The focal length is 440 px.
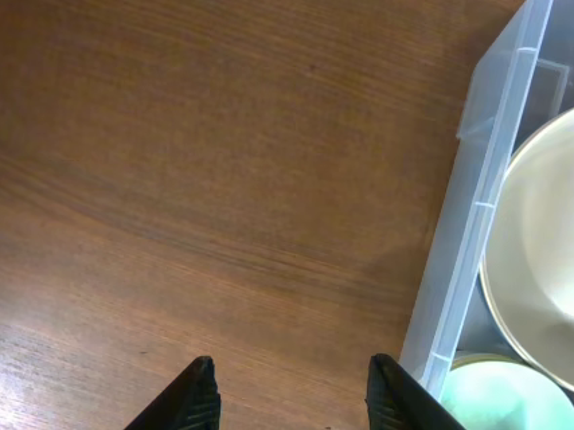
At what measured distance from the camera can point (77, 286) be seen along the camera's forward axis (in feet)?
1.216

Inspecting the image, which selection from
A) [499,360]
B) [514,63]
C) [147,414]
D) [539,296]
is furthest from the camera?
[539,296]

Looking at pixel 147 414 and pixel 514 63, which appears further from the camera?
pixel 514 63

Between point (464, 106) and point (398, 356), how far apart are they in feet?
0.690

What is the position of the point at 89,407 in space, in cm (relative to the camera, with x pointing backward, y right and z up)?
(-36.9, -16.8, -16.4)

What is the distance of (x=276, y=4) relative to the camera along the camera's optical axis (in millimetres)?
362

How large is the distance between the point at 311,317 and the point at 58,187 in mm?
239

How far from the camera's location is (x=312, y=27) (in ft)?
1.180

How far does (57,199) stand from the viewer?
14.66 inches

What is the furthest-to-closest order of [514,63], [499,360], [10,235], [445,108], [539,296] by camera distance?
[10,235]
[445,108]
[539,296]
[499,360]
[514,63]

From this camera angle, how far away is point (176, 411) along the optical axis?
6.8 cm

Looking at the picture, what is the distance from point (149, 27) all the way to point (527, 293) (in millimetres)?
370

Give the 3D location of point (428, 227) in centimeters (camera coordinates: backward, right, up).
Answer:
(-35.2, 11.5, -1.0)

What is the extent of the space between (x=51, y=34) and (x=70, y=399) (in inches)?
12.23

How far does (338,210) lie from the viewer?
0.357 m

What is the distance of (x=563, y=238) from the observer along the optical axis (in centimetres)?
32.4

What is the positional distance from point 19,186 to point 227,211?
0.591ft

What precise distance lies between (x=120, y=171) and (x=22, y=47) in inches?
5.35

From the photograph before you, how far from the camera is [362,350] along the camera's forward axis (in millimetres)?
354

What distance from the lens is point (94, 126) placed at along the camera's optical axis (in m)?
0.371

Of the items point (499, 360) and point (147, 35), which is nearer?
point (499, 360)

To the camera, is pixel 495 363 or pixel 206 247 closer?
pixel 495 363

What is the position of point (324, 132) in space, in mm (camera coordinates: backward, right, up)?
(-358, 31, 67)
